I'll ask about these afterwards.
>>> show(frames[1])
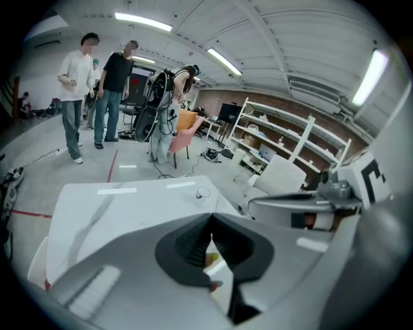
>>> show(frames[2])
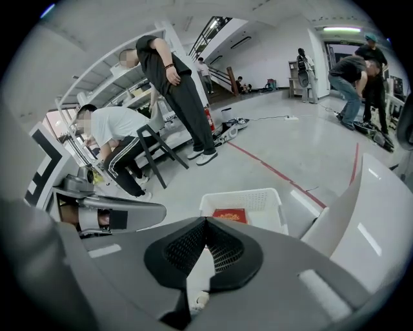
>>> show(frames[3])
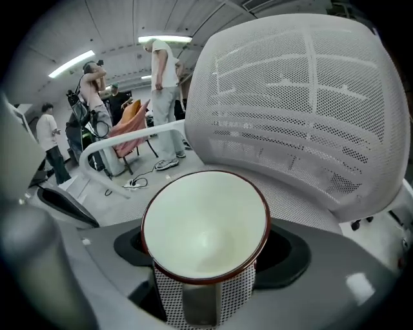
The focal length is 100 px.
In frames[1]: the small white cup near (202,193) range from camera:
0.51 m.
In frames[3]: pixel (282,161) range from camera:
0.17 m.
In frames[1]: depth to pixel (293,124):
2.10 m.
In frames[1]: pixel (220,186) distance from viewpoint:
1.49 m.
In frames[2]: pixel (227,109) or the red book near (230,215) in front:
The red book near (230,215).
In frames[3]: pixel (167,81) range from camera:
0.72 m.
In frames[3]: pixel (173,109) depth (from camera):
1.00 m.
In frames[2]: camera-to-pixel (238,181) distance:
0.73 m.
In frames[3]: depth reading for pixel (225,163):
0.28 m.
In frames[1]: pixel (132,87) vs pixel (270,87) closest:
Pixel (270,87).
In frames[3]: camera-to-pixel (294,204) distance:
0.14 m.
